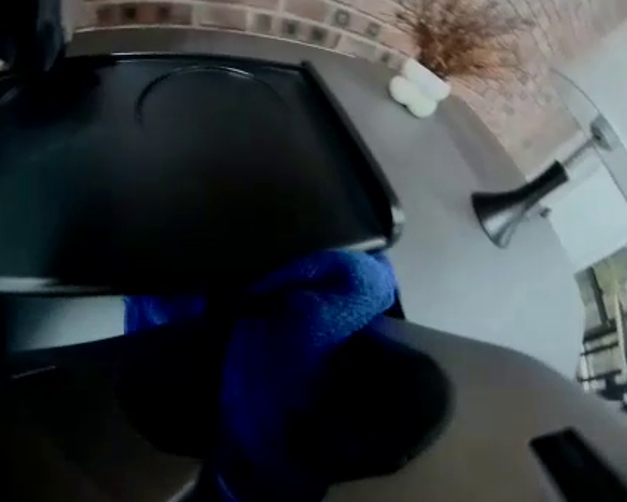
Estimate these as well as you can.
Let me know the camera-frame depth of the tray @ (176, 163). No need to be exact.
Approx. 7 cm.

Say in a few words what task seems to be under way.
Wiping a counter with a cloth

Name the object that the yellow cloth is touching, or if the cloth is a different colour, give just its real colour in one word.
Blue

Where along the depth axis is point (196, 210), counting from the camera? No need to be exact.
Approx. 7 cm.

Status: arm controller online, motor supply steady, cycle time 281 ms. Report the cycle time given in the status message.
281 ms

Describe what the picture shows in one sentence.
A blue cloth is bunched up against the edge of a flat black tray-like object on a grey counter, with a white vase-like object holding dried brown stems and a dark flared object near a brick wall.

